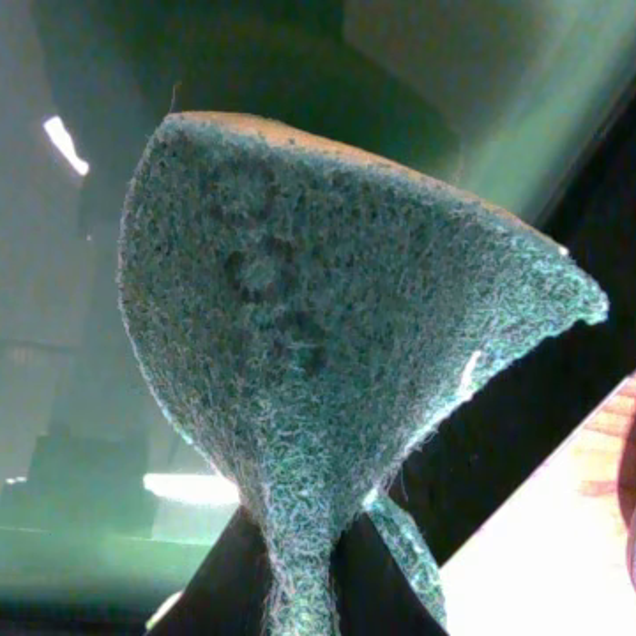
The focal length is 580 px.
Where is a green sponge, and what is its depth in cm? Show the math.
Position in the image: (336, 290)
Endpoints: (130, 193), (419, 442)
Size in the image = sqrt((419 - 130)^2 + (442 - 193)^2) = 381 px
Physical size: about 5.2 cm
Distance from the camera = focal length * physical size / size in the image = 580 * 5.2 / 381 = 7.9 cm
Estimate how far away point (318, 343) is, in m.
0.074
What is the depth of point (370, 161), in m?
0.074
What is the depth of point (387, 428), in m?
0.077
